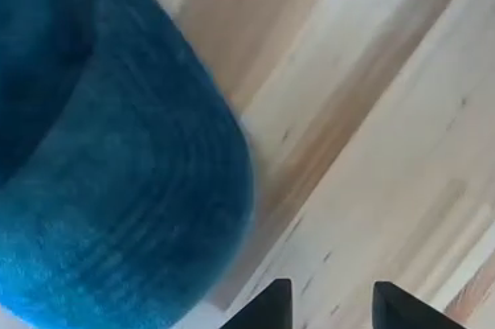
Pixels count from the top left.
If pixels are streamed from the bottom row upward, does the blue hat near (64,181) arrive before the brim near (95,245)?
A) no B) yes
A
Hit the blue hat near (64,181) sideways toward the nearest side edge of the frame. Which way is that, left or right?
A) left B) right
A
